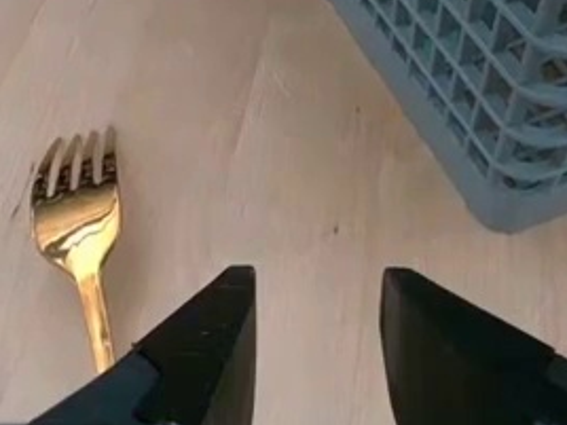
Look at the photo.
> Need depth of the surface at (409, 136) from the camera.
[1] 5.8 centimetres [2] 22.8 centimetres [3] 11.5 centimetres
[2] 22.8 centimetres
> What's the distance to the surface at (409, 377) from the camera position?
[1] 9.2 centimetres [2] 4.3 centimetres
[1] 9.2 centimetres
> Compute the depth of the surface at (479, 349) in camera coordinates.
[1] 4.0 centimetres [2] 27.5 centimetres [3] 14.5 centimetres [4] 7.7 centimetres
[4] 7.7 centimetres
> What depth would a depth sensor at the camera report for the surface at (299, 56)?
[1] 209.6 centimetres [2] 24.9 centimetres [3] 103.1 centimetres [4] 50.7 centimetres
[2] 24.9 centimetres
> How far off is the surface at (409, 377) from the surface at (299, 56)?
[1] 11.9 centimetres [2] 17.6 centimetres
[2] 17.6 centimetres
